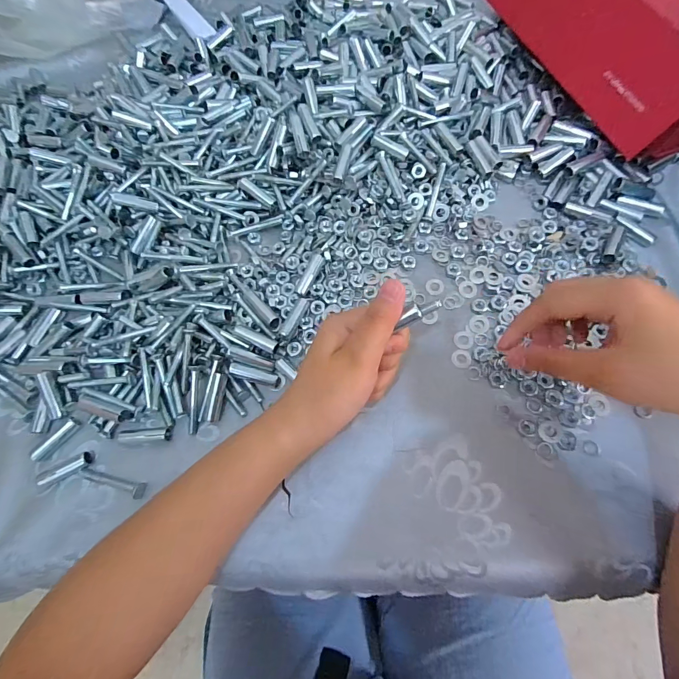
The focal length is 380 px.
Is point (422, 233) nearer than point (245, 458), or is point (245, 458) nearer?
point (245, 458)

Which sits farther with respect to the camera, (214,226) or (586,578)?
(214,226)

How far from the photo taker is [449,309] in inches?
13.10

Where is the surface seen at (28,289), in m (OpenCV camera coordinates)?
(-0.303, -0.049, 0.369)

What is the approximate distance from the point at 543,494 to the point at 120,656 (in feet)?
0.959

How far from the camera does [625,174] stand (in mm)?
363

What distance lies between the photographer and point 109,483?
0.304 m

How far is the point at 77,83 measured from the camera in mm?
470

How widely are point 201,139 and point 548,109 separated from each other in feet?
1.179

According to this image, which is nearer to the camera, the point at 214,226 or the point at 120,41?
the point at 214,226

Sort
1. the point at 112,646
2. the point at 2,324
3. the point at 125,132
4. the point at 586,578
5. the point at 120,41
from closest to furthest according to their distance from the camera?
the point at 112,646
the point at 586,578
the point at 2,324
the point at 125,132
the point at 120,41

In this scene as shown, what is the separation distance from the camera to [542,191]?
36.8cm

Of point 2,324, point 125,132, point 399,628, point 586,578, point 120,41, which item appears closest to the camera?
point 586,578

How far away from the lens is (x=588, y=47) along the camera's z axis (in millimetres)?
365

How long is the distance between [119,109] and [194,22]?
18.5 centimetres

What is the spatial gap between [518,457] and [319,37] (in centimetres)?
49.1

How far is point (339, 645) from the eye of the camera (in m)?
0.411

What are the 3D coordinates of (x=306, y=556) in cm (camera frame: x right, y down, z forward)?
(-2.4, 15.7, 27.8)

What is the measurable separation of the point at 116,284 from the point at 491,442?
1.177 feet

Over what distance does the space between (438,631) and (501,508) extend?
0.227m

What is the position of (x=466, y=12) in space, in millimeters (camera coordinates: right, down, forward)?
(157, -406, 460)

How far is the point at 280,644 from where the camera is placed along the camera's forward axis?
0.407m

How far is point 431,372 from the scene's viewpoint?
0.314 m
